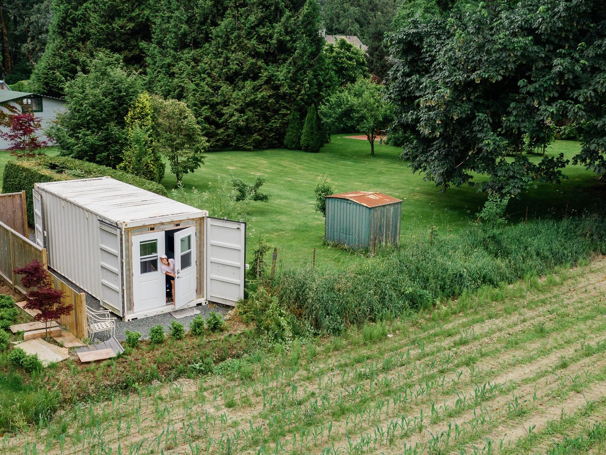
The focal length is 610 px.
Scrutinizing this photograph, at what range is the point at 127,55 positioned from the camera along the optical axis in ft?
141

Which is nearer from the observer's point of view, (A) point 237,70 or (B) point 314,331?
(B) point 314,331

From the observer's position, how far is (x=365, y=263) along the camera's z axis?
1505 cm

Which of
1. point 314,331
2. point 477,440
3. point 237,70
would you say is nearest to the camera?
point 477,440

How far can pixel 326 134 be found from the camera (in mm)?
41907

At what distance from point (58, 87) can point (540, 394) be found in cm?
4099

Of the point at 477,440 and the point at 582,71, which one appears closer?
the point at 477,440

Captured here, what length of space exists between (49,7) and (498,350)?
200 feet

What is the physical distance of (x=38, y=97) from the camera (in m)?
34.2

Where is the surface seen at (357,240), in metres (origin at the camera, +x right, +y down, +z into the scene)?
(1.62, 0.40, 18.20)

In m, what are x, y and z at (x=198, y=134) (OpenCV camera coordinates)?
(-4.39, -3.92, 25.93)

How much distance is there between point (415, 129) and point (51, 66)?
1152 inches

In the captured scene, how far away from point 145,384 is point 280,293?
3838 millimetres

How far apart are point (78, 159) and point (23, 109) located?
12334mm

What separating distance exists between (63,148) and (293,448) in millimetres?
18995

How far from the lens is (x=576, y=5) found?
1850 centimetres

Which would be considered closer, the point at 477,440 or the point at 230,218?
the point at 477,440

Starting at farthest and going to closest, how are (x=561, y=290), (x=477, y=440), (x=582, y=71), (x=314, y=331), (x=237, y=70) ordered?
(x=237, y=70) > (x=582, y=71) > (x=561, y=290) > (x=314, y=331) > (x=477, y=440)

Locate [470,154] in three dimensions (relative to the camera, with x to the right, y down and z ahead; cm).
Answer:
(613, -266, 2211)

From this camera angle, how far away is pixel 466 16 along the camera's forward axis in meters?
21.2

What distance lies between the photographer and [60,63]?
4285cm

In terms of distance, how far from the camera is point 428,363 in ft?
37.0

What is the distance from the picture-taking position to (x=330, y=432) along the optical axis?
8.93 meters
